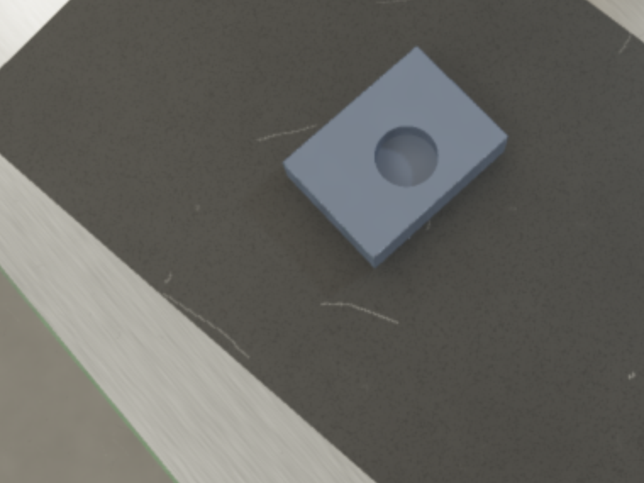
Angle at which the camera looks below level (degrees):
75
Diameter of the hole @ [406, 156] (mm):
28
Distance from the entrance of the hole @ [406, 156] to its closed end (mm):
11
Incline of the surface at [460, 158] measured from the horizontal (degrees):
0
